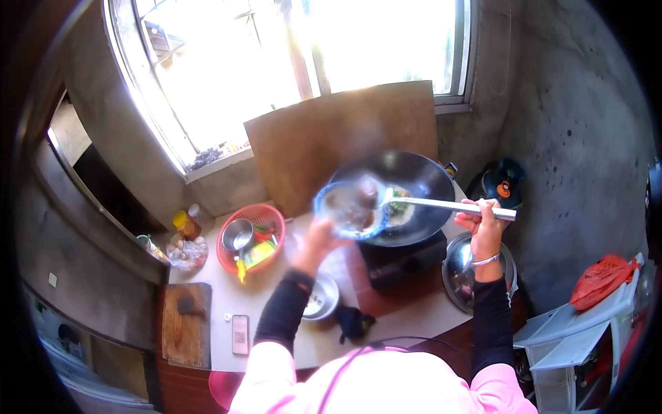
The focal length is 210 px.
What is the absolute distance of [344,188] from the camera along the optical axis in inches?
21.64

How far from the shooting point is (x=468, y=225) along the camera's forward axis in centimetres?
33.4

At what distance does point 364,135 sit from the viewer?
2.646 feet

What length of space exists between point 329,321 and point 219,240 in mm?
572

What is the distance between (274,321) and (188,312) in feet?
2.203

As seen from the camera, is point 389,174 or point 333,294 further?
point 389,174

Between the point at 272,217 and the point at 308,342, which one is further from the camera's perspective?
the point at 272,217

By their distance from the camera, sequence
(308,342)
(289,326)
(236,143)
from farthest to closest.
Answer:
(236,143) → (308,342) → (289,326)

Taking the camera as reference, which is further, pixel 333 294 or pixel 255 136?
pixel 255 136

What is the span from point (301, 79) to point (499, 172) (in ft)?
3.643

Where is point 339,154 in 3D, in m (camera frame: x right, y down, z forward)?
(-0.006, -0.227, 0.824)

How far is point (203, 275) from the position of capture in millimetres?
831

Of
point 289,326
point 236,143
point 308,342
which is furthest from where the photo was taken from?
point 236,143

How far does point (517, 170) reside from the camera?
2.853ft

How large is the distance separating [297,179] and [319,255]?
0.490m

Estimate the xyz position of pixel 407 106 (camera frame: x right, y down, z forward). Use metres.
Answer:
(0.279, -0.438, 0.776)

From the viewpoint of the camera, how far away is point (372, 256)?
2.127ft

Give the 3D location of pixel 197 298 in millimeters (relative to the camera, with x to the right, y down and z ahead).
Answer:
(-613, 373, 700)

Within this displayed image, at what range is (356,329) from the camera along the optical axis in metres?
0.589

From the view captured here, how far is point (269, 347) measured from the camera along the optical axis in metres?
0.290

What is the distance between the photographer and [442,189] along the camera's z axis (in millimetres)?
615

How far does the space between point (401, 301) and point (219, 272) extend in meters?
0.778

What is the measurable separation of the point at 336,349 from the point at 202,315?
0.554m
